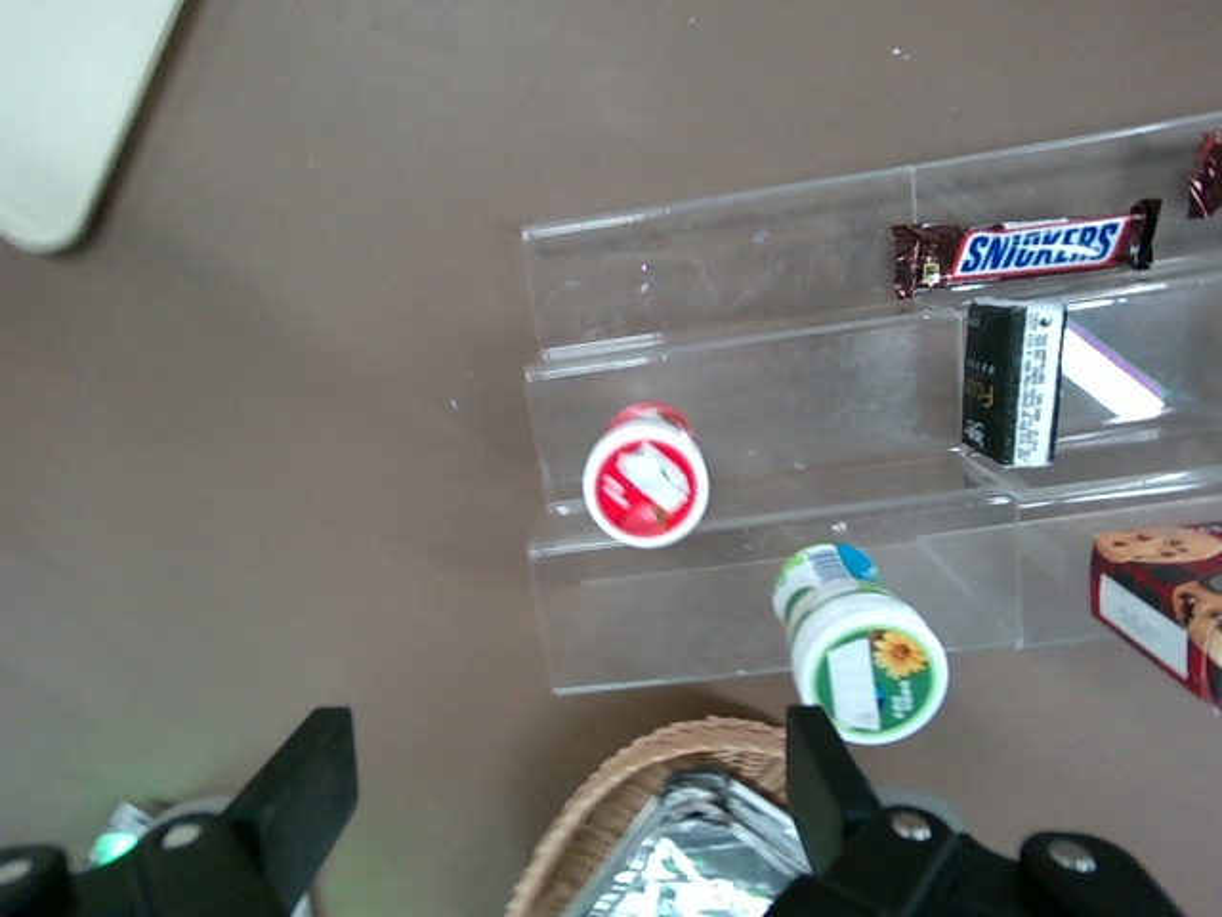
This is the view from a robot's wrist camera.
For a viewer looking at a mirror reflection of this photo, which item sits on the left-hand side, the sunflower or the white lid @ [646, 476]?
the sunflower

Compared with the spot now at the image centre, does the sunflower slip out of the picture earlier or later when the camera turns left?
earlier

